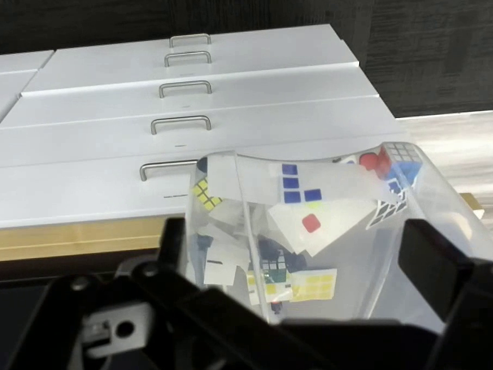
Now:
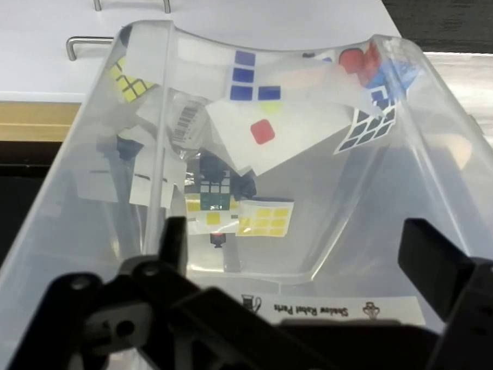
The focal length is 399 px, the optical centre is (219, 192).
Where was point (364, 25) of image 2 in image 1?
[370, 122]
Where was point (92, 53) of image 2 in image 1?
[158, 173]
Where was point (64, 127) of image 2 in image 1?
[148, 237]
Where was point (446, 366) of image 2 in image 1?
on the gripper
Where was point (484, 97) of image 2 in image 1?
[490, 147]
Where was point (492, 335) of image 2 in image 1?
on the gripper
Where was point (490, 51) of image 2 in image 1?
[486, 109]
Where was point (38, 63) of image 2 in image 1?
[118, 186]
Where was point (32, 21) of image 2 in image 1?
[105, 150]
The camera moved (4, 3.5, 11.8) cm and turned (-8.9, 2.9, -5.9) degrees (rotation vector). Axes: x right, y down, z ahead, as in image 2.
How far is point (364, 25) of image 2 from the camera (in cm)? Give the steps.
Same point in image 1: (370, 122)
Lens distortion: small
With the camera's turn undone = (370, 122) rotated by (8.9, -2.9, 5.9) degrees = (362, 73)
Parallax in y = 73 - 25 = 48 px
Pixels from centre = 73 - 192 = -119 px
Depth = (focal length × move down - pixels from centre × move ahead) / parallax = (399 × 3.5 - (-119) × 11.8) / 48 = (1396.5 - (-1404.2)) / 48 = 2800.7 / 48 = 58.3 cm
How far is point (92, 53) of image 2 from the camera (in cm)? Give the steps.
Same point in image 1: (158, 173)
Lens distortion: small
With the camera's turn undone = (158, 173) rotated by (8.9, -2.9, 5.9) degrees = (141, 102)
Parallax in x = 141 - 92 = 49 px
Pixels from centre = 141 - 219 = -78 px
Depth = (focal length × move right - pixels from centre × move ahead) / parallax = (399 × 4 - (-78) × 11.8) / 49 = (1596 - (-920.4)) / 49 = 2516.4 / 49 = 51.4 cm
